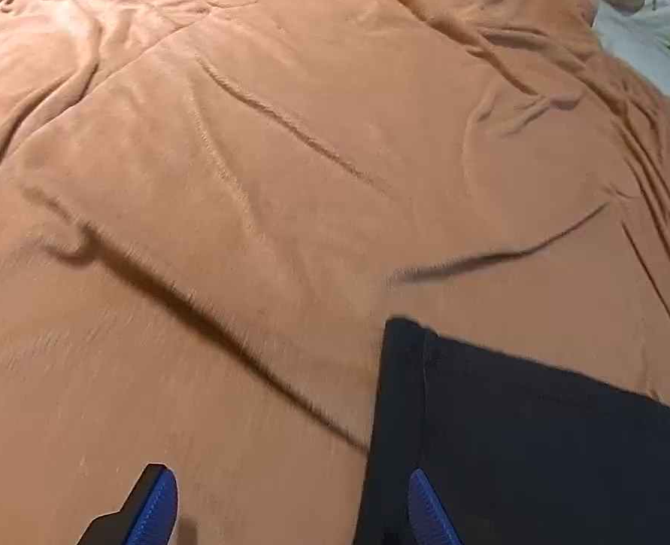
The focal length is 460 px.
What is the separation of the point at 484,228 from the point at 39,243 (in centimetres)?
22.8

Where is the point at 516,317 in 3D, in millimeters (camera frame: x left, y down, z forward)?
(-95, 20, 227)

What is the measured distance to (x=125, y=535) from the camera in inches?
2.88

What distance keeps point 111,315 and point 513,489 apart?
0.175 meters

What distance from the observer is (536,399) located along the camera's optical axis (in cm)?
19.4

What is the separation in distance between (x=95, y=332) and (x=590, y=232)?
31.8 cm

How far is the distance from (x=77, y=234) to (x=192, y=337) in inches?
2.78

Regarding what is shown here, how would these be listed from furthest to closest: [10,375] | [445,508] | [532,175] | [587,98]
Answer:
[587,98]
[532,175]
[10,375]
[445,508]

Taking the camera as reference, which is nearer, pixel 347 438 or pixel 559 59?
pixel 347 438

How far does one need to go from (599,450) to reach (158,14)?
0.413 meters

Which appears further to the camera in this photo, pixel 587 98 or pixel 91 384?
pixel 587 98

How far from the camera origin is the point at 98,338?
6.12 inches

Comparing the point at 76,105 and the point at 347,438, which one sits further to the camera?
the point at 76,105

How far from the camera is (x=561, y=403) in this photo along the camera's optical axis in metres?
0.197

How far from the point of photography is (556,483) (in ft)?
0.563

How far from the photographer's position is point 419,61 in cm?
35.6

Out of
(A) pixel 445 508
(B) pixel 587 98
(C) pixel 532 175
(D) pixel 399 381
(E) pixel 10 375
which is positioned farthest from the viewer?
(B) pixel 587 98

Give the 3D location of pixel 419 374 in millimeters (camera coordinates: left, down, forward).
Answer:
(-35, 40, 183)

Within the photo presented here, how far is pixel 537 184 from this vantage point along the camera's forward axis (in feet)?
1.017

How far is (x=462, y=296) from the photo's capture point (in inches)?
8.73

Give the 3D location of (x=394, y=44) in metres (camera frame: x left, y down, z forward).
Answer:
(-0.054, -0.195, 0.360)

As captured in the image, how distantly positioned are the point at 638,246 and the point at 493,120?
156 mm

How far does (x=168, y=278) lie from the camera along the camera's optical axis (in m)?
0.174
